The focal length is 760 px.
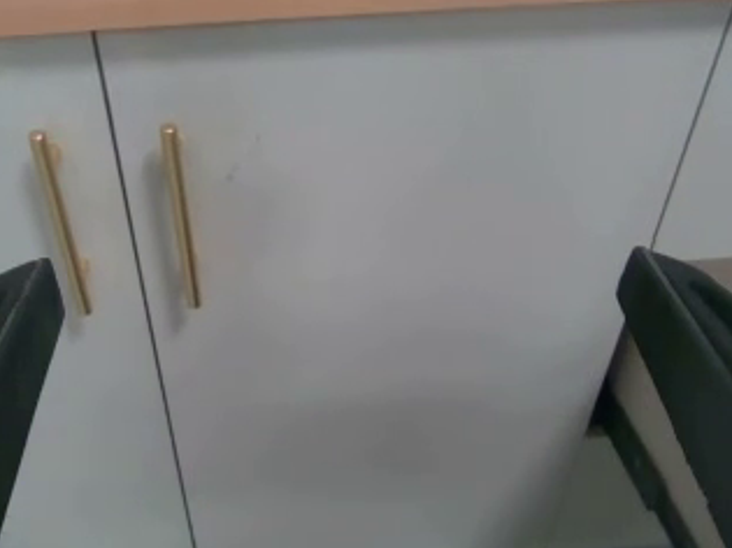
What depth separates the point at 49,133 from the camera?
1.458 ft

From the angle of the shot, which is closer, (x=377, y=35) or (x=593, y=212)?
(x=377, y=35)

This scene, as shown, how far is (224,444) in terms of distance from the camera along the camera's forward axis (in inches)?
26.12

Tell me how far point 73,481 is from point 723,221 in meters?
0.596

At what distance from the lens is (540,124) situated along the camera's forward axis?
0.517m

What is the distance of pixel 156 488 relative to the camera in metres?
0.687

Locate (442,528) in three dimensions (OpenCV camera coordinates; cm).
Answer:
(8.3, 28.0, 82.1)

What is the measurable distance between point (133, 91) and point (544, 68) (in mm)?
256

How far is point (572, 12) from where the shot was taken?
1.539ft

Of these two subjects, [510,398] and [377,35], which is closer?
[377,35]

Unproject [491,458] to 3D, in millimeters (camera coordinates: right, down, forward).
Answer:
(124, 184, 753)

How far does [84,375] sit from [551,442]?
45.3 cm

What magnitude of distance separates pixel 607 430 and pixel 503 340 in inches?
6.79

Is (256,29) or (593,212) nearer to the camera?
(256,29)

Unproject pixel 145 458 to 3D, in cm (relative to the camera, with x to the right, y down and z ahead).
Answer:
(-20.1, 16.8, 65.7)

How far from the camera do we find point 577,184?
0.557 metres

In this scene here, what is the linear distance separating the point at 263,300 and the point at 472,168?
181mm

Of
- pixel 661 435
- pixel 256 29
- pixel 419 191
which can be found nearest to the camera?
pixel 256 29

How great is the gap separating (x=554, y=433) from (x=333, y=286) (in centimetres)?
30.7

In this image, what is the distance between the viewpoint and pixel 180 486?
0.692m

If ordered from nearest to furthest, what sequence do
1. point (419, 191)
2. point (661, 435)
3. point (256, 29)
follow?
1. point (256, 29)
2. point (419, 191)
3. point (661, 435)

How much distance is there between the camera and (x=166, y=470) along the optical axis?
67.2cm

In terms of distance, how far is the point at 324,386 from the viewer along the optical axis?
63.9cm
